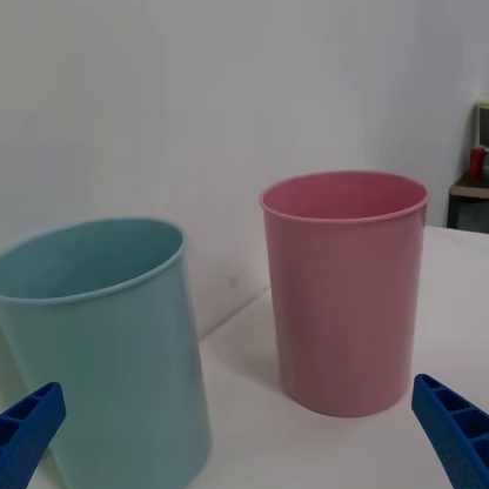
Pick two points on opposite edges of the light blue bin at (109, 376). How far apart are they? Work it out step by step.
Actual size ≈ 14.5 cm
Edges: (23, 379), (199, 355)
Size in the image = √((199 - 23)² + (379 - 355)²) = 178 px
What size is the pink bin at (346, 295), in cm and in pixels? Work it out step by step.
Actual size ≈ 27.2 cm
Edges: (343, 172), (343, 416)
Size in the image = 416 - 172 = 244 px
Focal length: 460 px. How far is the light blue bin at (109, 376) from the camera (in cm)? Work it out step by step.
Distance from the camera = focal length × actual size / size in the image = 460 × 14.5 / 178 = 37.5 cm
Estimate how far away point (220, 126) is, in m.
0.587
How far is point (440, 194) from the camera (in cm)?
141.5
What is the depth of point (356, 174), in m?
0.530
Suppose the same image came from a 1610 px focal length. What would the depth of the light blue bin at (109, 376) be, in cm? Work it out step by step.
Distance from the camera = focal length × actual size / size in the image = 1610 × 14.5 / 178 = 131.2 cm
